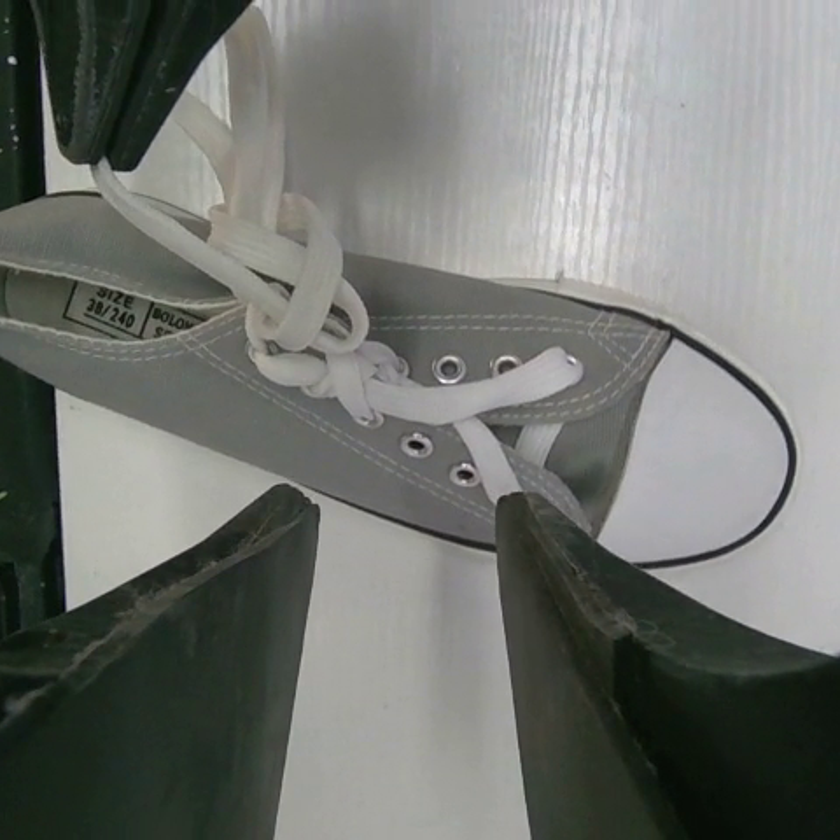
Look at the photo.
### Ignore everything else; how wide is the white rubber toe cap (millimetres)? Just the number.
47

### Q: distance between the shoe near (422, 389) and the white rubber toe cap near (711, 462) (millimetres)? Just the number.
85

### Find the depth of the shoe near (422, 389). [millimetres] Just the number.
191

